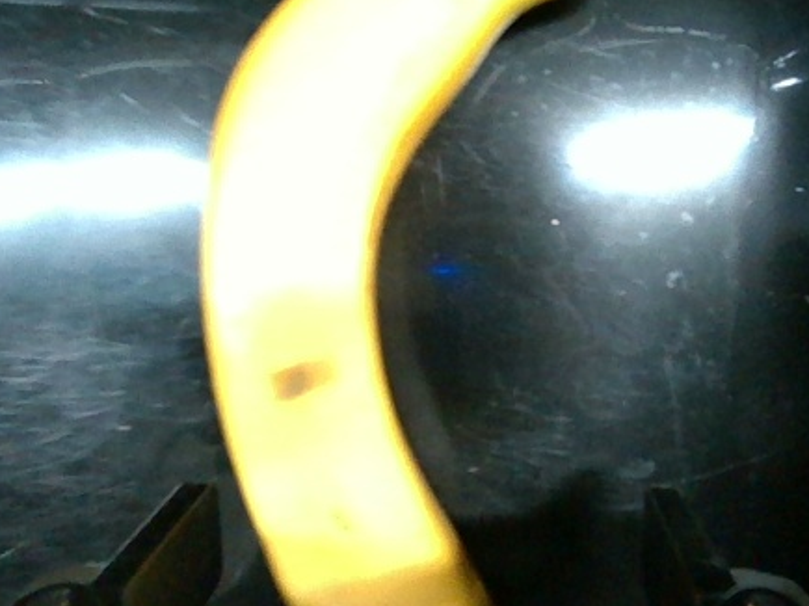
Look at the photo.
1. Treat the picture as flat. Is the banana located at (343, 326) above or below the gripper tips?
Above.
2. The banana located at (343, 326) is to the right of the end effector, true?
No.
